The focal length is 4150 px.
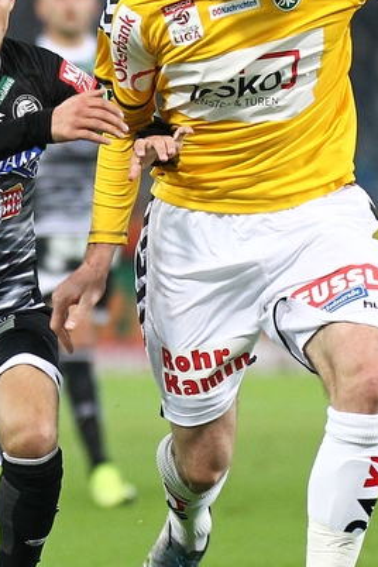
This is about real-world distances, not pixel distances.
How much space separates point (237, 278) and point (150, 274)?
57 centimetres

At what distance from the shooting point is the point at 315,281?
1138 centimetres

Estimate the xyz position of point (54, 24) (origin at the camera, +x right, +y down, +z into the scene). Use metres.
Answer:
(-0.68, -1.31, 21.06)

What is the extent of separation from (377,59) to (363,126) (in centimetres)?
161

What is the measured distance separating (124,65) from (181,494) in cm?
150

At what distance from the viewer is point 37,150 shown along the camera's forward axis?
10606 mm

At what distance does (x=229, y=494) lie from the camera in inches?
861

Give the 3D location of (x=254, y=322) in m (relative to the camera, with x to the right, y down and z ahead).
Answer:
(0.19, 0.11, 11.82)

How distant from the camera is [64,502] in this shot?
21080mm

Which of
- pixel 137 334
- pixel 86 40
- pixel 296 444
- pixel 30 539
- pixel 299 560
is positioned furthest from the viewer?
pixel 137 334

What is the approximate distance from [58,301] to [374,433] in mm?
1019

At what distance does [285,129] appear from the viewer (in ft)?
39.0

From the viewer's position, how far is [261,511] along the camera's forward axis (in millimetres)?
20469

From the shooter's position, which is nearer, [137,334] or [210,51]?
[210,51]

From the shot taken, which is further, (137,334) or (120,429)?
(137,334)

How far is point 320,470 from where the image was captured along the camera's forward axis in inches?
429

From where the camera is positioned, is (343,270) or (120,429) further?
(120,429)

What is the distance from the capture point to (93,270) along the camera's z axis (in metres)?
11.5

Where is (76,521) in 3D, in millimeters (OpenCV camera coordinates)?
(-533, 1129, 19721)

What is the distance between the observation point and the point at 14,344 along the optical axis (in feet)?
34.7

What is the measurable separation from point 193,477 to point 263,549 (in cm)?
544

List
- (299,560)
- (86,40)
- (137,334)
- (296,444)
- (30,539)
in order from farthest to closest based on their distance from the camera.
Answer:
1. (137,334)
2. (296,444)
3. (86,40)
4. (299,560)
5. (30,539)

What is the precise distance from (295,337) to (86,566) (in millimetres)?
5612
